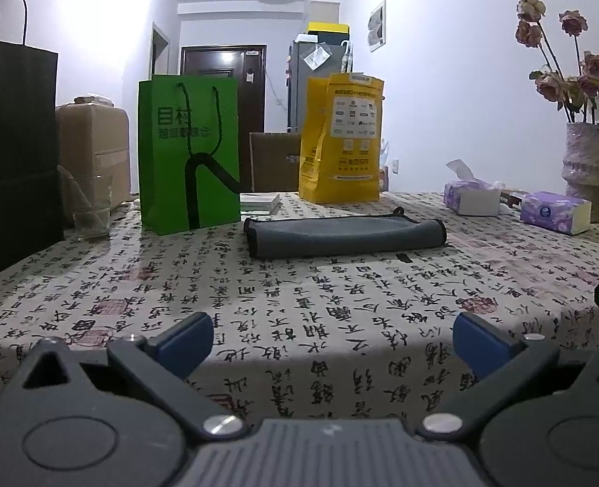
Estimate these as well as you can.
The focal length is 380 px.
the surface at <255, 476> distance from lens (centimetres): 4.8
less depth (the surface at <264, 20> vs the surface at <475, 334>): surface at <475, 334>
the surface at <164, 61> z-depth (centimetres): 401.7
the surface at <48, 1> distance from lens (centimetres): 225.6
